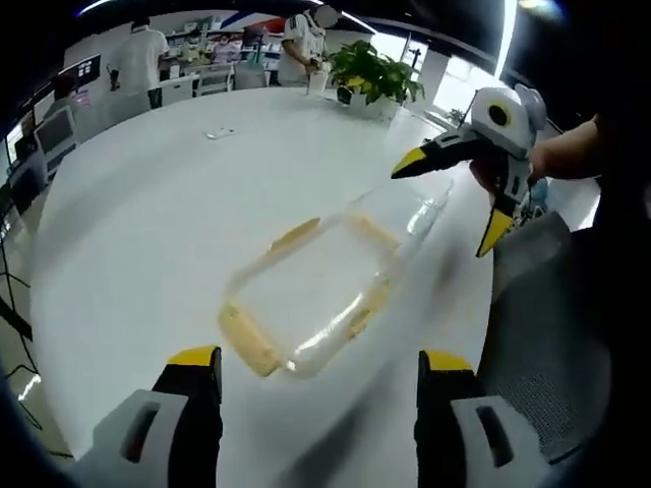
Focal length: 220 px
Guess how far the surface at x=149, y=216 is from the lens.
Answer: 21.0 cm.
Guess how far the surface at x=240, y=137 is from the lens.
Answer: 38.8 cm.
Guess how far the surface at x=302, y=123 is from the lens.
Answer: 51.0 cm.
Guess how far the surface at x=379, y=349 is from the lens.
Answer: 17.4 cm.
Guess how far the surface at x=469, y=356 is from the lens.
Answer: 18.1 cm.
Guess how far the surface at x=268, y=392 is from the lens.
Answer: 13.3 cm.
